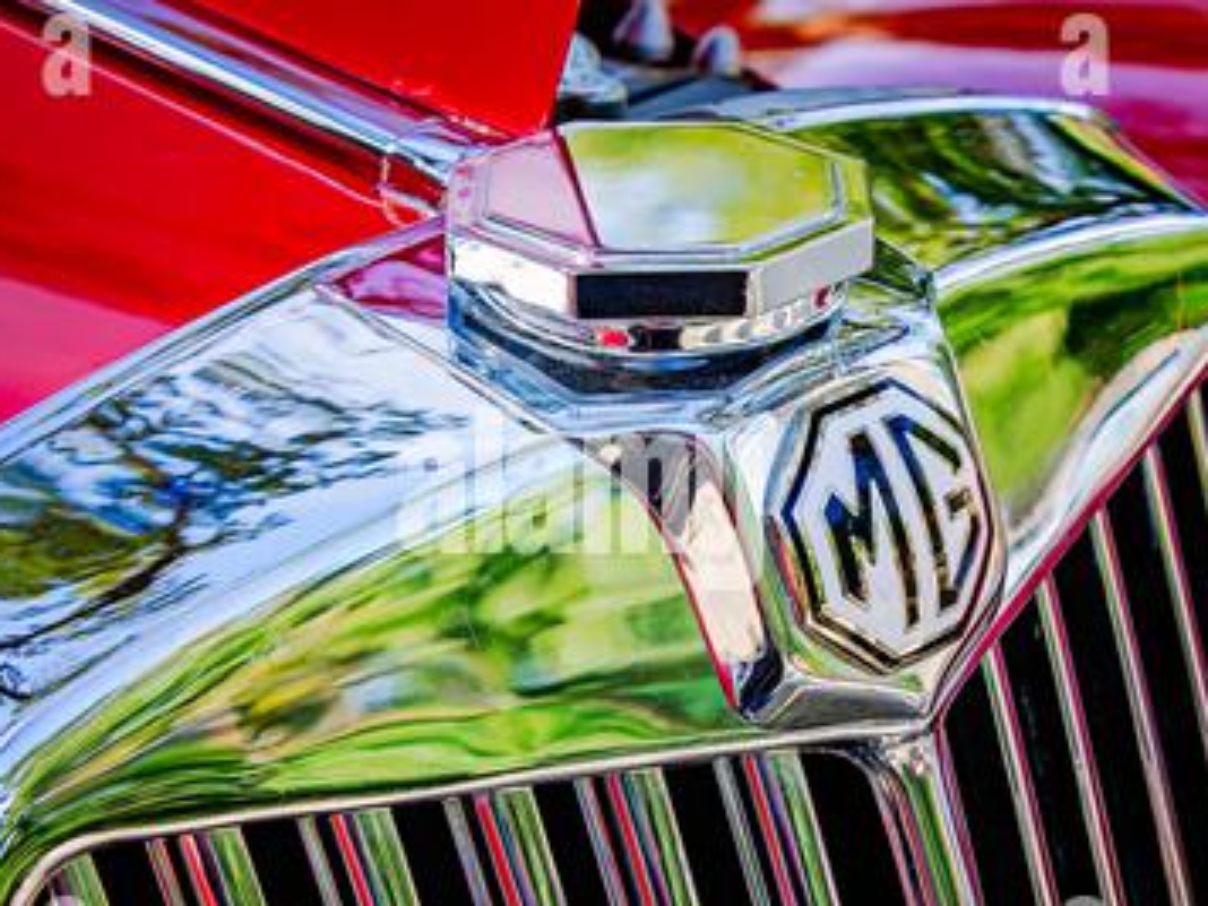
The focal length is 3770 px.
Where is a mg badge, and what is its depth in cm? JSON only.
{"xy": [887, 524], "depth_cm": 74.1}
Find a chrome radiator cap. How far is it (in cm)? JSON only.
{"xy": [659, 235], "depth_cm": 73.2}
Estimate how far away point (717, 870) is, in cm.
76.0
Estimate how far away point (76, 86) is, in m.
0.842
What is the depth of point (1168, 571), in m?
0.855
